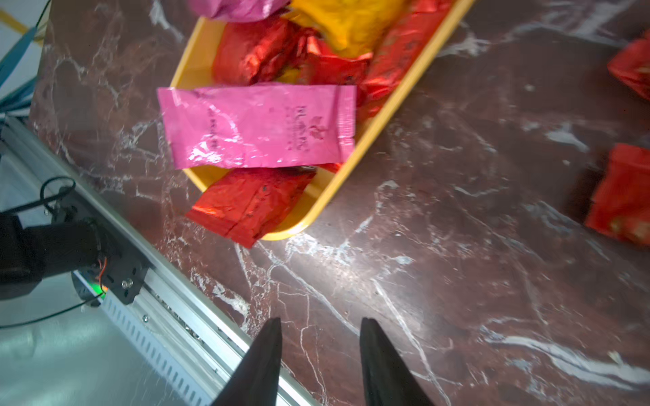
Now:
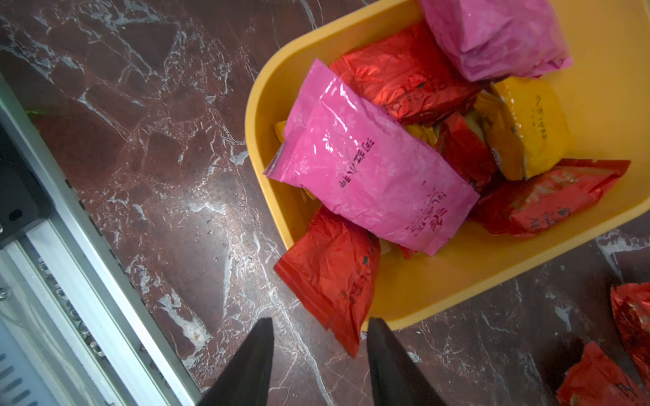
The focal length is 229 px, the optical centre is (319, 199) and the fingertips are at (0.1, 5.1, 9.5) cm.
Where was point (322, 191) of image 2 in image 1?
[208, 158]
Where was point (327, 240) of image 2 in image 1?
[231, 187]
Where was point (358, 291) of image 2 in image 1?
[257, 208]
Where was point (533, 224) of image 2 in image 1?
[389, 75]
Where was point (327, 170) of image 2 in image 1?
[201, 144]
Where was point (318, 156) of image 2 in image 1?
[192, 139]
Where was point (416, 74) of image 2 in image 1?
[244, 42]
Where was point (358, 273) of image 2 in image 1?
[258, 198]
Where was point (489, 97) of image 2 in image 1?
[299, 14]
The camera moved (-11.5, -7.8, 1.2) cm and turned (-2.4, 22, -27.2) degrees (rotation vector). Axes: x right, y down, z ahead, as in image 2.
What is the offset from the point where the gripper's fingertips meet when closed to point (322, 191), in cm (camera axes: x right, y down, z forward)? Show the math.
Same point in image 1: (208, 158)
Lens distortion: small
Without the rotation = (208, 158) rotated by (2.4, -22, 27.2) degrees = (117, 48)
Shift in x = 117 - 322 = -205 px
Pixels from centre = 117 - 319 = -202 px
Depth = (focal length * move right - pixels from centre * move ahead) / shift = (229 * (-11.5) - (-202) * 1.2) / (-205) = (-2633.5 - (-242.4)) / (-205) = -2391.1 / (-205) = 11.7 cm
Right of the camera = (x - centre x) * depth / focal length = (322 - 319) * 11.7 / 229 = 0.2 cm
Down from the camera = (y - centre y) * depth / focal length = (191 - 199) * 11.7 / 229 = -0.4 cm
From the fingertips = (right, down, depth) - fingertips = (0.2, -0.4, 11.7) - (0.1, 5.1, 9.5) = (0.1, -5.5, 2.2) cm
Between the fingers? no
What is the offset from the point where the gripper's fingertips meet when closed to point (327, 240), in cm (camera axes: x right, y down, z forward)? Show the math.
Same point in image 1: (231, 187)
Lens distortion: small
Without the rotation = (231, 187) rotated by (2.4, -22, 27.2) degrees = (132, 99)
Shift in x = 132 - 327 = -195 px
Pixels from centre = 132 - 319 = -187 px
Depth = (focal length * move right - pixels from centre * move ahead) / shift = (229 * (-11.5) - (-187) * 1.2) / (-195) = (-2633.5 - (-224.4)) / (-195) = -2409.1 / (-195) = 12.4 cm
Right of the camera ~ 0.5 cm
Down from the camera ~ 2.0 cm
From the fingertips = (right, down, depth) - fingertips = (0.5, 2.0, 12.4) - (0.1, 5.1, 9.5) = (0.4, -3.1, 2.9) cm
Between the fingers? no
